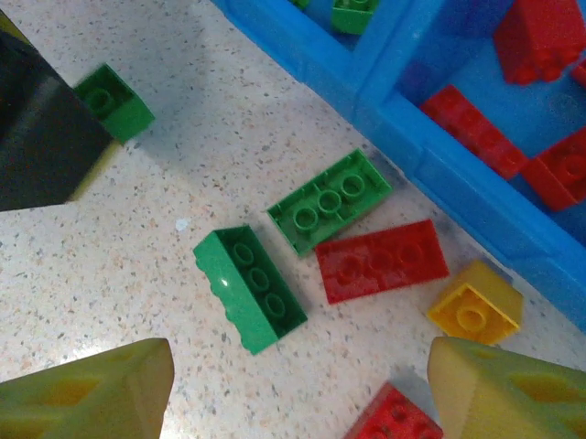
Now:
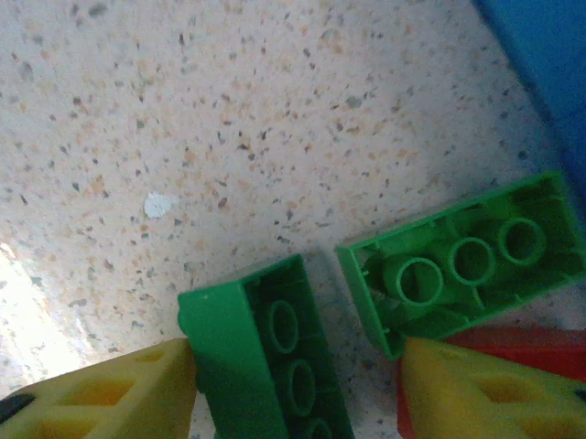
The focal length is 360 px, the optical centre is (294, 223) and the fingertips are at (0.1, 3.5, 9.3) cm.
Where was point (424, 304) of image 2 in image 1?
[307, 226]
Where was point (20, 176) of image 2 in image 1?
[118, 228]
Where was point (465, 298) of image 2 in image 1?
[331, 218]
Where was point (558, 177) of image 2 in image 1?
[358, 149]
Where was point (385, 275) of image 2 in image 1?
[290, 221]
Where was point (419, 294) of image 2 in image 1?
[306, 223]
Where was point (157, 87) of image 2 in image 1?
[170, 170]
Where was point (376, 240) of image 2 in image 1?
[278, 203]
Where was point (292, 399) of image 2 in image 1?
[254, 282]
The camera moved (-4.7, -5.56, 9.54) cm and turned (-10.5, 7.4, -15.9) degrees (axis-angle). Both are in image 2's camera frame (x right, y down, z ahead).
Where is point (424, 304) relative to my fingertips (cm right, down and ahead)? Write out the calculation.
Match in image 1: (307, 226)
Lens distortion: small
With the camera's turn undone = (307, 226) rotated by (10.5, -7.4, 15.9) degrees = (269, 157)
Shift in x = 269 - 424 = -155 px
Pixels from centre = 269 - 294 = -25 px
Depth = (focal length × move right - pixels from centre × move ahead) / shift = (360 × (-4.7) - (-25) × 9.54) / (-155) = (-1692 - (-238.5)) / (-155) = -1453.5 / (-155) = 9.4 cm
Right of the camera = (x - centre x) × depth / focal length = (424 - 294) × 9.4 / 360 = 3.4 cm
Down from the camera = (y - centre y) × depth / focal length = (304 - 223) × 9.4 / 360 = 2.1 cm
From the fingertips = (right, down, depth) - fingertips = (3.4, 2.1, 9.4) - (0.1, 3.5, 9.3) = (3.3, -1.4, 0.1) cm
Would the fingertips close on that exact spot? maybe
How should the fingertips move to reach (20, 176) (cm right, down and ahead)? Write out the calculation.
Match in image 1: (118, 228)
Lens distortion: small
With the camera's turn undone = (118, 228) rotated by (10.5, -7.4, 15.9) degrees = (66, 99)
Shift in y = 99 - 176 = -77 px
Pixels from centre = 99 - 223 = -124 px
Depth = (focal length × move down - pixels from centre × move ahead) / shift = (360 × (-5.56) - (-124) × 9.54) / (-77) = (-2001.6 - (-1182.96)) / (-77) = -818.64 / (-77) = 10.6 cm
Right of the camera = (x - centre x) × depth / focal length = (20 - 294) × 10.6 / 360 = -8.1 cm
Down from the camera = (y - centre y) × depth / focal length = (176 - 223) × 10.6 / 360 = -1.4 cm
From the fingertips = (right, down, depth) - fingertips = (-8.1, -1.4, 10.6) - (0.1, 3.5, 9.3) = (-8.2, -4.9, 1.3) cm
Would the fingertips close on that exact spot? no
